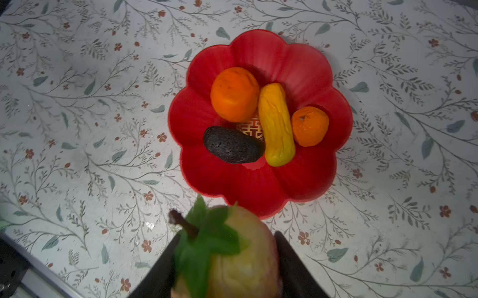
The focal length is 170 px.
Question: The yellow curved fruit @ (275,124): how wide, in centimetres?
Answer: 4.3 centimetres

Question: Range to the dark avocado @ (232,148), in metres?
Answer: 0.236 metres

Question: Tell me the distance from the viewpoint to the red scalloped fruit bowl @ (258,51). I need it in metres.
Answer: 0.263 metres

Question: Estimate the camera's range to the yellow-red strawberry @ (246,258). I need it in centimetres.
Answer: 6.6 centimetres

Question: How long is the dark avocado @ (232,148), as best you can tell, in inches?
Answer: 3.5 inches

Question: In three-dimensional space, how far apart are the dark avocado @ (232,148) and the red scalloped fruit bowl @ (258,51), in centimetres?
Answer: 15.1 centimetres

